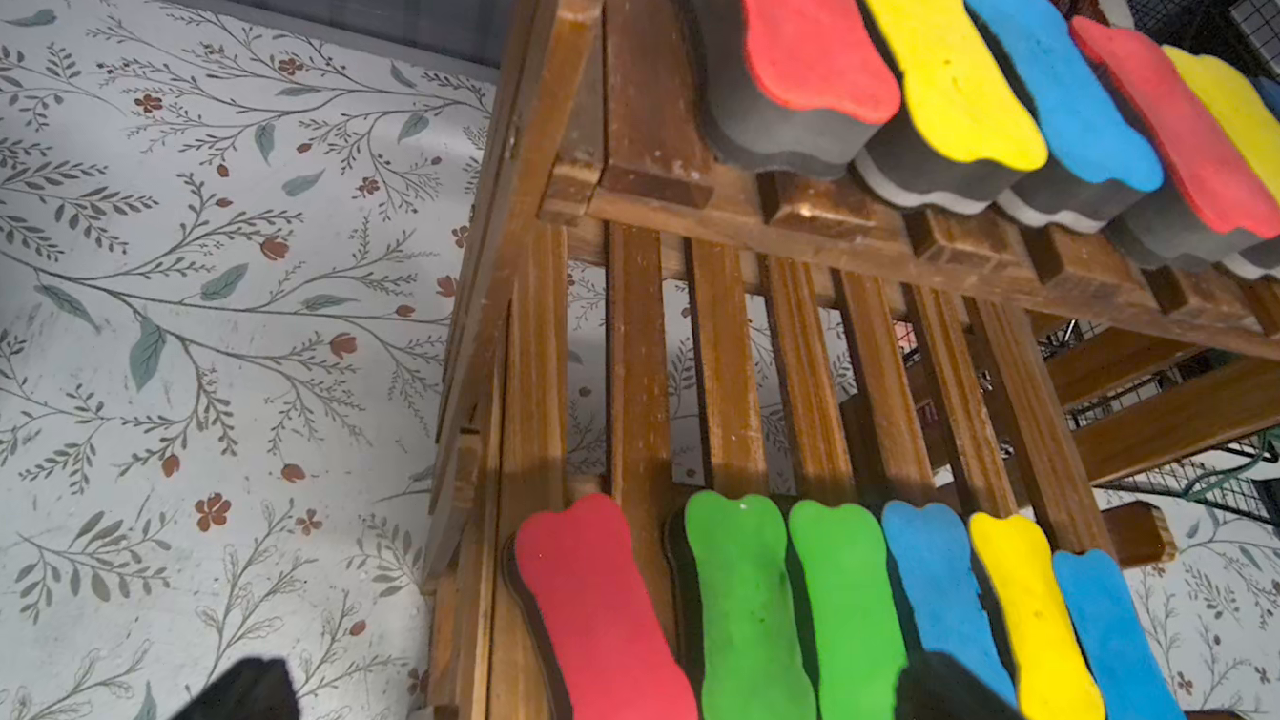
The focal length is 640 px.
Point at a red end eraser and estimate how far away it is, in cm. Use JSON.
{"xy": [1218, 183], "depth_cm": 15.9}
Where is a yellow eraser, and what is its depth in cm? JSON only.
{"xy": [1059, 695], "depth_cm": 21.6}
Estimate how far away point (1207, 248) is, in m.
0.161
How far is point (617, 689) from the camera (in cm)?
17.5
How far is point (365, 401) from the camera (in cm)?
36.7
